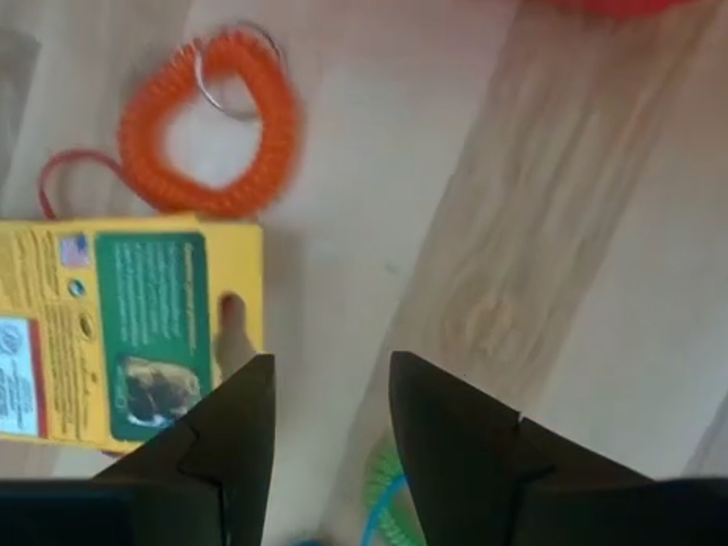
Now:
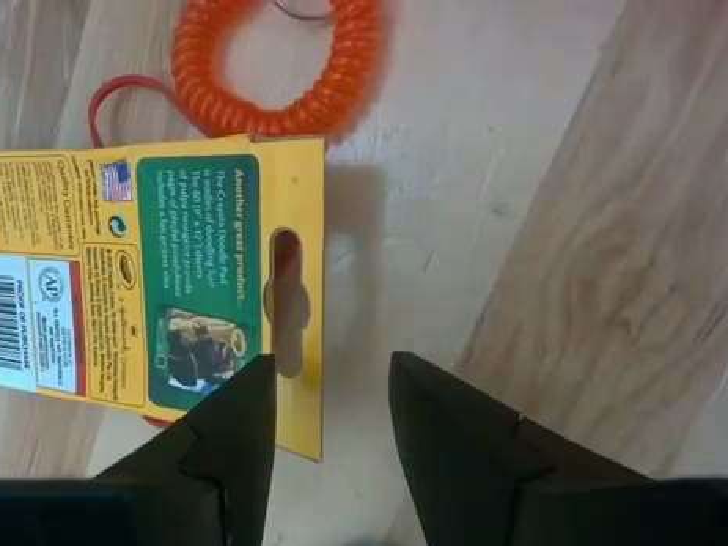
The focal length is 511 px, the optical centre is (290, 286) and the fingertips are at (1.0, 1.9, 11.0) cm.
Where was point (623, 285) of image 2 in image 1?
[480, 323]
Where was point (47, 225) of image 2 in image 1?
[4, 287]
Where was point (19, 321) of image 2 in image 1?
out of view
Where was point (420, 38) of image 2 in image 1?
[329, 135]
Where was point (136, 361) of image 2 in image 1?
[97, 403]
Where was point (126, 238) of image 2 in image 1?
[85, 298]
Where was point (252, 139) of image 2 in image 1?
[198, 219]
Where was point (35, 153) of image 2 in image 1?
out of view
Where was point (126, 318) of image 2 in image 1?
[86, 367]
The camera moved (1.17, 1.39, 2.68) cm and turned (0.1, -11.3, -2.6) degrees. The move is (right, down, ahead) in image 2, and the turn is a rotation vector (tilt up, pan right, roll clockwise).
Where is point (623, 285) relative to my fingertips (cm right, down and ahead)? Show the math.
Match in image 1: (480, 323)
Lens distortion: small
Corrected for the turn = (480, 323) rotated by (-0.1, 11.3, 2.6) degrees = (603, 340)
Parallax in y = 340 - 285 = 55 px
Pixels from centre = 340 - 286 = 54 px
Depth = (focal length * move down - pixels from centre * move ahead) / parallax = (511 * 1.39 - 54 * 2.68) / 55 = (710.29 - 144.72) / 55 = 565.57 / 55 = 10.3 cm
Right of the camera = (x - centre x) * depth / focal length = (623 - 290) * 10.3 / 511 = 6.7 cm
Down from the camera = (y - centre y) * depth / focal length = (285 - 286) * 10.3 / 511 = 0.0 cm
From the fingertips = (right, down, depth) - fingertips = (6.7, 0.0, 10.3) - (1.0, 1.9, 11.0) = (5.7, -1.9, -0.7) cm
Between the fingers? no
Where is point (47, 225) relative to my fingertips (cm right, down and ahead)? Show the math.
Match in image 1: (4, 287)
Lens distortion: small
Corrected for the turn = (4, 287) rotated by (-0.1, 11.3, 2.6) degrees = (125, 278)
Parallax in x = 125 - 47 = 78 px
Pixels from centre = 125 - 290 = -165 px
Depth = (focal length * move right - pixels from centre * move ahead) / parallax = (511 * 1.17 - (-165) * 2.68) / 78 = (597.87 - (-442.2)) / 78 = 1040.07 / 78 = 13.3 cm
Right of the camera = (x - centre x) * depth / focal length = (47 - 290) * 13.3 / 511 = -6.3 cm
Down from the camera = (y - centre y) * depth / focal length = (225 - 286) * 13.3 / 511 = -1.6 cm
From the fingertips = (right, down, depth) - fingertips = (-6.3, -1.6, 13.3) - (1.0, 1.9, 11.0) = (-7.3, -3.5, 2.3) cm
Between the fingers? no
